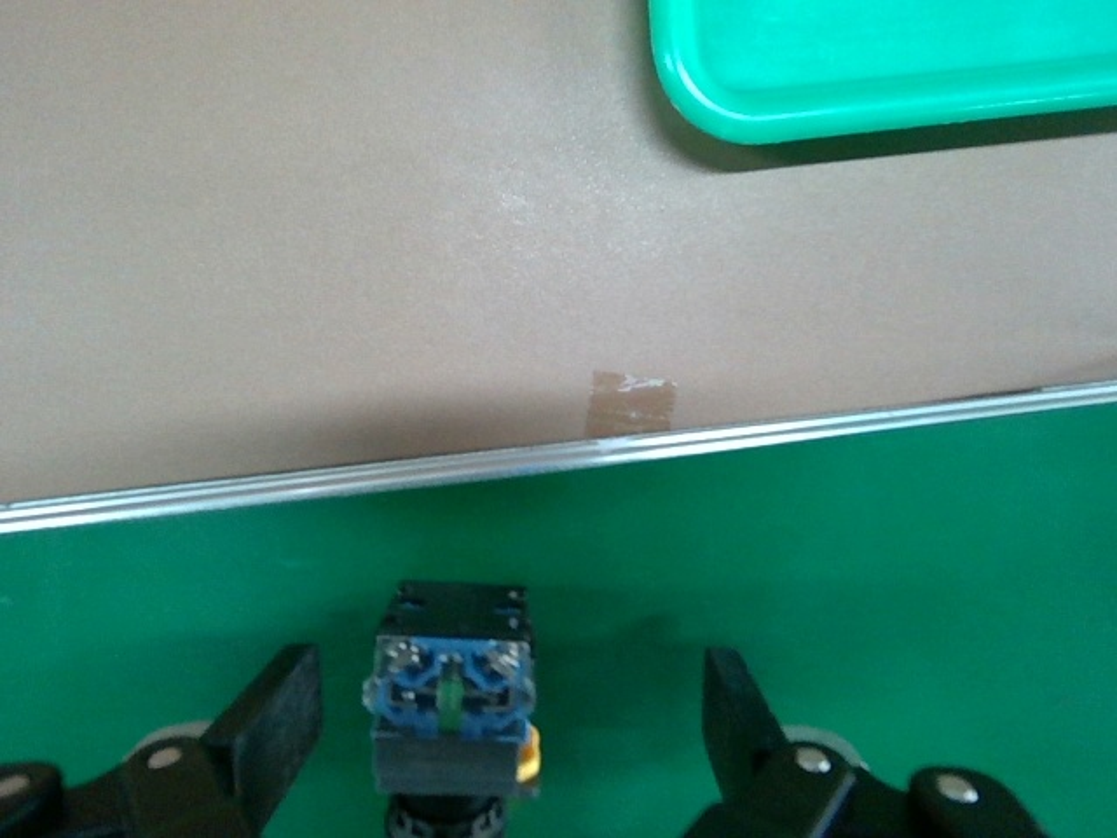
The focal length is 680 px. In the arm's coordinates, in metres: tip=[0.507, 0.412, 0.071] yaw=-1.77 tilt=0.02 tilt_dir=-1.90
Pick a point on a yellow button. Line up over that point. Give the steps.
Yellow button: pixel (529, 756)
Going straight down, the gripper lands at: (518, 668)
Gap right in the picture ≈ 0.003 m
Gap up in the picture ≈ -0.008 m
Picture right, in the arm's axes = (cos(yaw), sin(yaw)) = (cos(-1.77), sin(-1.77)) = (-0.198, -0.980)
Picture up, in the arm's axes = (-sin(yaw), cos(yaw)) = (0.980, -0.198)
Move = gap right × picture right + gap up × picture up = 0.003 × (-0.198, -0.980) + (-0.008) × (0.980, -0.198) = (-0.008, -0.001) m
New position = tip + move = (0.507, 0.412) + (-0.008, -0.001) = (0.499, 0.411) m
Length of the move = √((-0.008)² + (-0.001)²) = 0.008 m
Already lined up (within 0.02 m)? 0.008 < 0.02, so yes
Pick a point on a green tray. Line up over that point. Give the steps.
Green tray: pixel (890, 68)
Going straight down, the gripper lands at: (518, 668)
Gap right in the picture ≈ 0.122 m
Gap up in the picture ≈ 0.167 m
Picture right, in the arm's axes = (cos(yaw), sin(yaw)) = (cos(-1.77), sin(-1.77)) = (-0.198, -0.980)
Picture up, in the arm's axes = (-sin(yaw), cos(yaw)) = (0.980, -0.198)
Move = gap right × picture right + gap up × picture up = 0.122 × (-0.198, -0.980) + 0.167 × (0.980, -0.198) = (0.140, -0.153) m
New position = tip + move = (0.507, 0.412) + (0.140, -0.153) = (0.647, 0.259) m
Length of the move = √(0.140² + (-0.153)²) = 0.207 m
Already lined up (within 0.02 m)? 0.207 ≥ 0.02, so no
